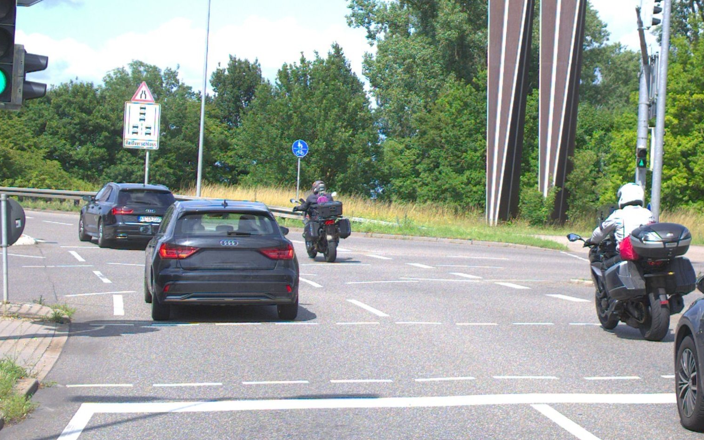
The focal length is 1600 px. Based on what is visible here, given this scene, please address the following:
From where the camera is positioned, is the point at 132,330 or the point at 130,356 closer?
the point at 130,356

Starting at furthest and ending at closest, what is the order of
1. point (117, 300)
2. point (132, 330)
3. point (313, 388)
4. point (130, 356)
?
point (117, 300) > point (132, 330) > point (130, 356) > point (313, 388)

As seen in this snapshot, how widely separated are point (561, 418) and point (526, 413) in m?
0.42

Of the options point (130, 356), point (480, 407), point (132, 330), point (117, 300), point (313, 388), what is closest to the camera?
point (480, 407)

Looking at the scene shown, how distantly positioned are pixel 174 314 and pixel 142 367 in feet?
12.8

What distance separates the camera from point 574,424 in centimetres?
1070

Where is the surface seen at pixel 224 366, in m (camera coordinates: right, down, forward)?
(-1.14, 1.30, 14.19)

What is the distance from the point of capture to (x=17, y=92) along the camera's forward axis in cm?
1522

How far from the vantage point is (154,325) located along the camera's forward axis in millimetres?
18230

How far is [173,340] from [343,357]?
2.33m

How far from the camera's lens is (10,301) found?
67.8 feet

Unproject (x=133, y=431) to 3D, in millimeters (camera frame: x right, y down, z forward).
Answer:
(-1435, 1381, 10515)

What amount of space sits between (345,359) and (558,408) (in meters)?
3.55

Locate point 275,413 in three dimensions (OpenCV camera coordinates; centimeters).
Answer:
(-54, 136, 1132)

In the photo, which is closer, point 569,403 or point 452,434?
point 452,434

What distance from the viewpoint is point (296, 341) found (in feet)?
54.5

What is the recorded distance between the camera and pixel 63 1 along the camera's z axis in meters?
15.7

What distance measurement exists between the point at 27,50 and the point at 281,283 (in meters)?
4.29

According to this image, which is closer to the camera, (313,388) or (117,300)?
(313,388)

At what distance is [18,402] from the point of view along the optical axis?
1106 cm

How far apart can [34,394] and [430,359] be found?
4.37 metres

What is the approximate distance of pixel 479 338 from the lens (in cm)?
1688

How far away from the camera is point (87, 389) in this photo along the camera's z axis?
1263 cm
